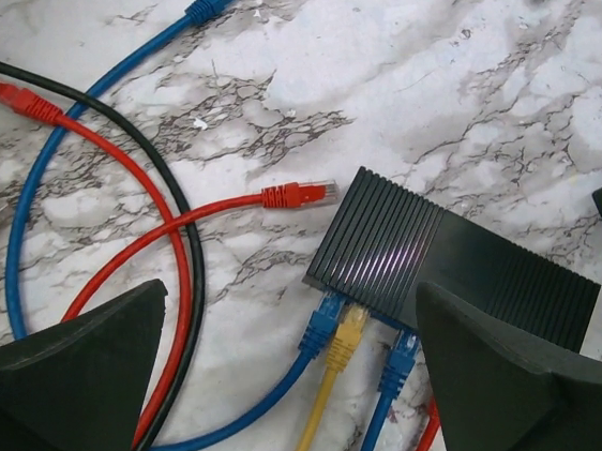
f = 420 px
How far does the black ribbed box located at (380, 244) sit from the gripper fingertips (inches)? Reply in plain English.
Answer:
Straight-line range from the fingertips to the black ribbed box located at (380, 244): 3.1 inches.
